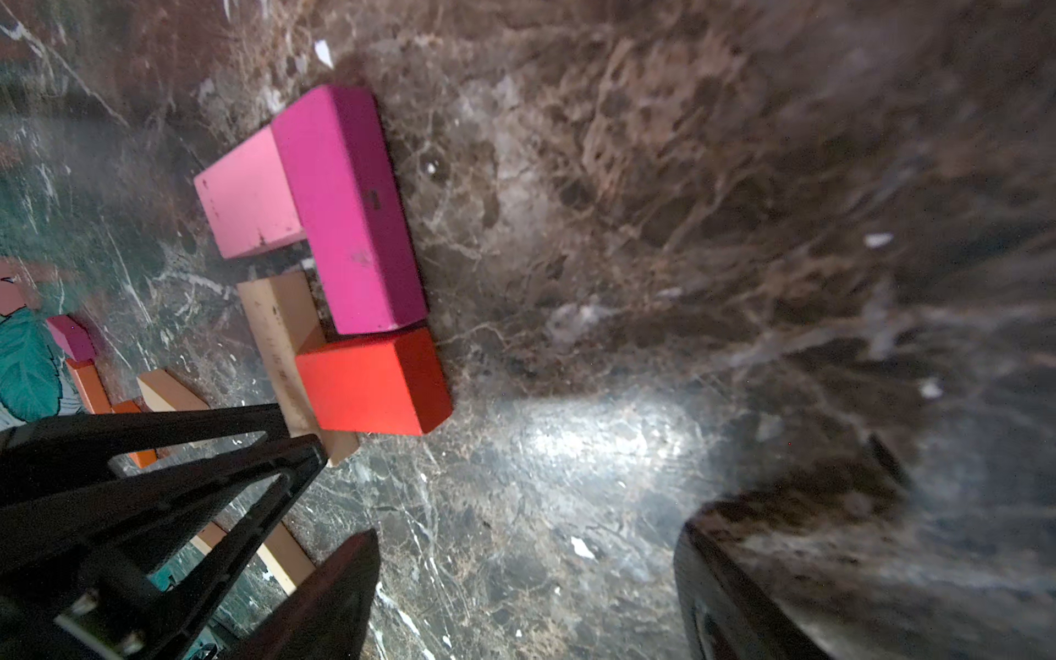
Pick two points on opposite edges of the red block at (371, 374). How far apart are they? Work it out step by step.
Actual size ≈ 3.0 cm
Endpoints: (363, 337), (385, 433)
Size in pixels = sqrt((385 - 363)^2 + (433 - 337)^2) = 98 px
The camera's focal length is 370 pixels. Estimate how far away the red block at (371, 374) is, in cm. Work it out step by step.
Depth = focal length * actual size / size in pixels = 370 * 3.0 / 98 = 11.3 cm
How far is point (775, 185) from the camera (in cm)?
6.5
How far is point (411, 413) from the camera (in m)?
0.113
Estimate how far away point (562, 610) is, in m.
0.130
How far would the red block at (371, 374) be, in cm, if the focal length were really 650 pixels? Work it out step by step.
Depth = focal length * actual size / size in pixels = 650 * 3.0 / 98 = 19.9 cm
